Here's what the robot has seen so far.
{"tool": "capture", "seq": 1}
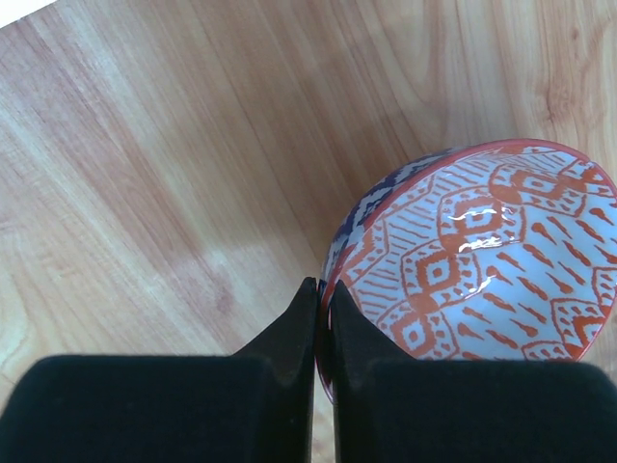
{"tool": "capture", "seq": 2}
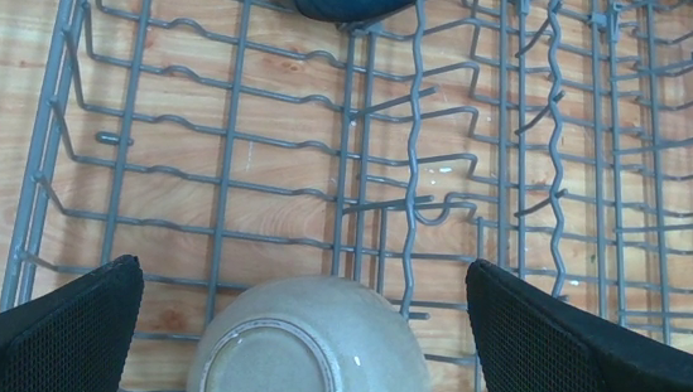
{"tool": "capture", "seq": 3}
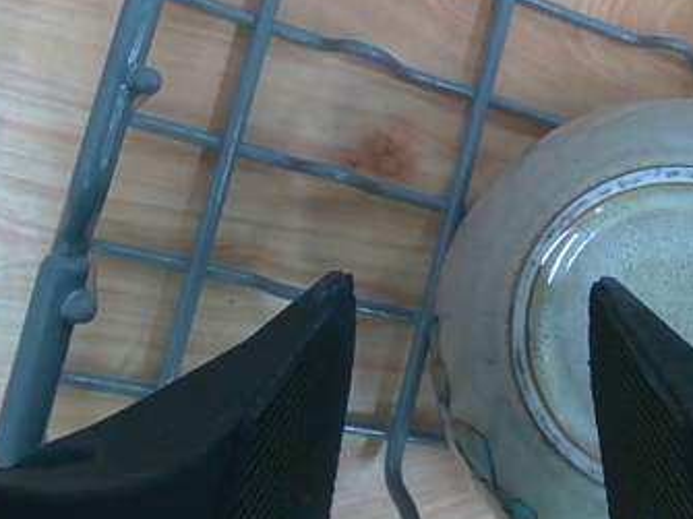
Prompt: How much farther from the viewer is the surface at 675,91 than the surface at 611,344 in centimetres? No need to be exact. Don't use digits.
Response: thirteen centimetres

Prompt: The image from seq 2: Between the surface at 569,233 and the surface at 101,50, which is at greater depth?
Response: the surface at 569,233

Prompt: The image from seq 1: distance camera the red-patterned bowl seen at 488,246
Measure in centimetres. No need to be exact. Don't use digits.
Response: seventeen centimetres

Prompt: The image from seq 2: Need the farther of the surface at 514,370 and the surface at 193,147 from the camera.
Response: the surface at 193,147

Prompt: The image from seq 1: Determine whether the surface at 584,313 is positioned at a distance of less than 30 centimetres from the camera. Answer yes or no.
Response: yes

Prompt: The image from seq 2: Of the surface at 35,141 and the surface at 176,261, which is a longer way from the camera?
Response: the surface at 176,261

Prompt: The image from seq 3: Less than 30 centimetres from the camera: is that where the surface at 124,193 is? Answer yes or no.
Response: yes

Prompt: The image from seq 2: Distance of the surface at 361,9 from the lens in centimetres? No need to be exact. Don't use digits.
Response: thirty centimetres

